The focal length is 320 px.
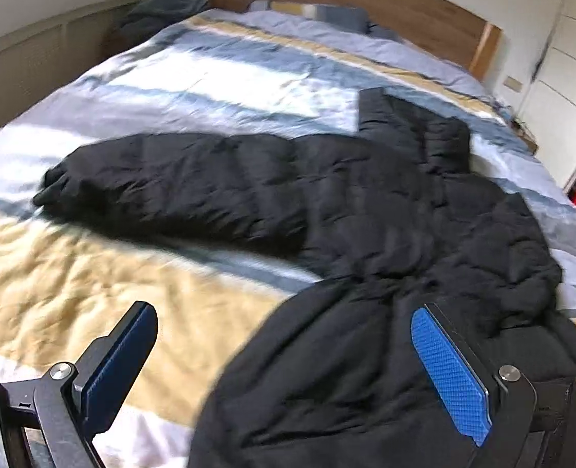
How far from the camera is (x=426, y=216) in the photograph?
0.48 m

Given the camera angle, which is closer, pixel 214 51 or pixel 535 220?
pixel 535 220

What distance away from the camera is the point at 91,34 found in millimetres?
1181

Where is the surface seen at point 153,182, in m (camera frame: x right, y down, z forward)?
(-0.159, -0.060, 0.347)

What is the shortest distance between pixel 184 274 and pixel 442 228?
0.39 m

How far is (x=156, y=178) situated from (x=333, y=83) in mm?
743

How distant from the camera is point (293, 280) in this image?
0.36m

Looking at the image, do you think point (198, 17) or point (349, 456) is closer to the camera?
point (349, 456)

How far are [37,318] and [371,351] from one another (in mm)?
335

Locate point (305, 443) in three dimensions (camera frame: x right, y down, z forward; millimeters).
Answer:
(14, 159, 201)

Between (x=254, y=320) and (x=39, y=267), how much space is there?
25.5 centimetres

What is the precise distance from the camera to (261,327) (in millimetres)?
283

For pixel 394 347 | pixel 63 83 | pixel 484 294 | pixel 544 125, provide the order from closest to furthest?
pixel 394 347 < pixel 484 294 < pixel 63 83 < pixel 544 125

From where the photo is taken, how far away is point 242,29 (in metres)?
1.23

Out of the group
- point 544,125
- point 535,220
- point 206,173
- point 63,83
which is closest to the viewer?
point 206,173

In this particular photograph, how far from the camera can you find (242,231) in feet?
1.18

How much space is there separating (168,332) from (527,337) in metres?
0.41

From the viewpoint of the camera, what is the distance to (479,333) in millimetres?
293

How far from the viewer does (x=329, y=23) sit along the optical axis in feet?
4.70

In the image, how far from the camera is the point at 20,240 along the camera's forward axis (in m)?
0.29

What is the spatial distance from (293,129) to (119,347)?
1.973 feet

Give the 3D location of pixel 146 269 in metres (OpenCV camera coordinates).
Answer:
(-0.155, 0.041, 0.324)

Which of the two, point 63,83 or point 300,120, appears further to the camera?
point 63,83
